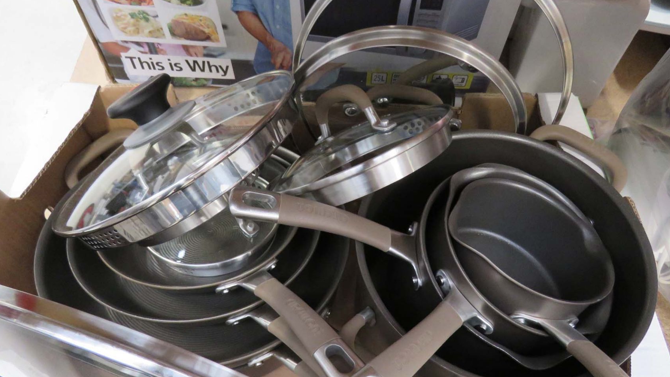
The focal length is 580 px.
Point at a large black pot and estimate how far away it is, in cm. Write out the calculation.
Pixel: (467, 349)
Edge pixels: (358, 295), (651, 258)
Span in pixels = sqrt((651 - 358)^2 + (295 - 258)^2) = 295 px
Real span ≈ 25.3 cm
Distance = focal length * real span / span in pixels = 580 * 25.3 / 295 = 49.7 cm
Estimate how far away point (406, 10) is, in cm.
58.2
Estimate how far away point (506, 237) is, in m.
0.579
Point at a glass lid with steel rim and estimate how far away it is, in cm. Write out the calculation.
Pixel: (178, 159)
Edge pixels: (60, 234), (292, 82)
Span in pixels = sqrt((292 - 60)^2 + (234 - 82)^2) = 277 px
Real span ≈ 21.7 cm
Distance = focal length * real span / span in pixels = 580 * 21.7 / 277 = 45.4 cm
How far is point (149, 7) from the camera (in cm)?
60.0
